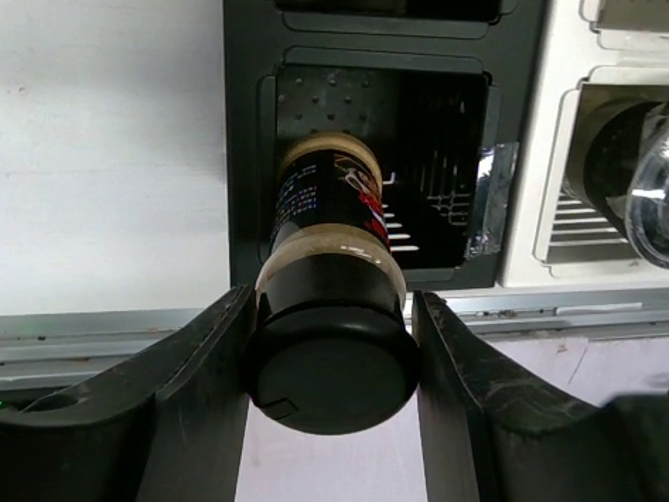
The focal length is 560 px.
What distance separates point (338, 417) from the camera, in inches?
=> 5.1 in
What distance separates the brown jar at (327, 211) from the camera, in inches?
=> 6.2 in
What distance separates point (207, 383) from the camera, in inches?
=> 3.8 in
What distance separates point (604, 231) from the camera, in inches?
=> 9.2 in
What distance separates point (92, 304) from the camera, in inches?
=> 13.5 in
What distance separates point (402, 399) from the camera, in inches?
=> 5.0 in
